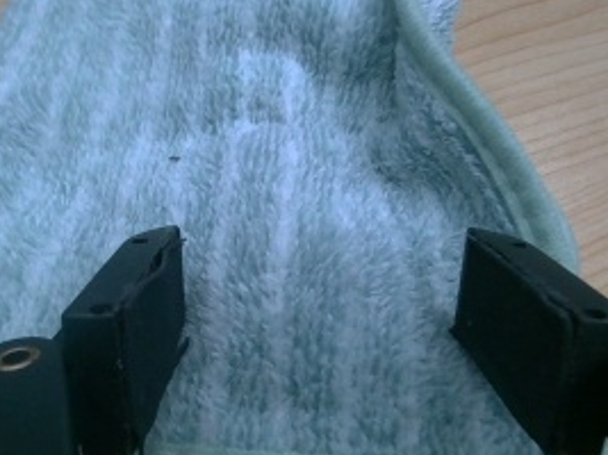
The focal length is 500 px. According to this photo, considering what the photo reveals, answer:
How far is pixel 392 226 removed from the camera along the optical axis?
0.11 metres

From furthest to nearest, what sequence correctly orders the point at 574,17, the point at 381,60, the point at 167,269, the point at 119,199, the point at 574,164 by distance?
the point at 574,17 > the point at 574,164 > the point at 381,60 > the point at 119,199 > the point at 167,269

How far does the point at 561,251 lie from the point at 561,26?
0.445 feet

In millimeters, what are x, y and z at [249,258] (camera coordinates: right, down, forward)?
(-11, 6, 100)

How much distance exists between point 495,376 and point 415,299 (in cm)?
2.1

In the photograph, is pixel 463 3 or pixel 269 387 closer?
pixel 269 387

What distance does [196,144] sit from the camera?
0.400 ft

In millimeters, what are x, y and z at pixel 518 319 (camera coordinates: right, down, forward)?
(33, 14, 79)

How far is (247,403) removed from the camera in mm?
87

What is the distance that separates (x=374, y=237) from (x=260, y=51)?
61 mm

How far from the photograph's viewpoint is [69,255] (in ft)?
0.33

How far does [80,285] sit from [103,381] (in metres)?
0.04

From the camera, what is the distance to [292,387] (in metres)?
0.09

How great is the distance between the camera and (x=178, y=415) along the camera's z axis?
0.09 m

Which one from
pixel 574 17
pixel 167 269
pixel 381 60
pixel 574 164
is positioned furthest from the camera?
pixel 574 17

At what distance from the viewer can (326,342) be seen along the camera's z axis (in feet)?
0.31

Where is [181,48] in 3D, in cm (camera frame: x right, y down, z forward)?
(-3.4, -4.9, 13.4)

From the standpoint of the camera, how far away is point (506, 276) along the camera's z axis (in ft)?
0.27

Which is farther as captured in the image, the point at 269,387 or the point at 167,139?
the point at 167,139

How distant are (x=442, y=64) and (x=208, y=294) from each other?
0.08 metres

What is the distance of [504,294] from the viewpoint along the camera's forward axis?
0.08 m

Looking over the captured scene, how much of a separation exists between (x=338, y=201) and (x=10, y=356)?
2.84 inches

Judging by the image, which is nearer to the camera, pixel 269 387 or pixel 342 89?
pixel 269 387
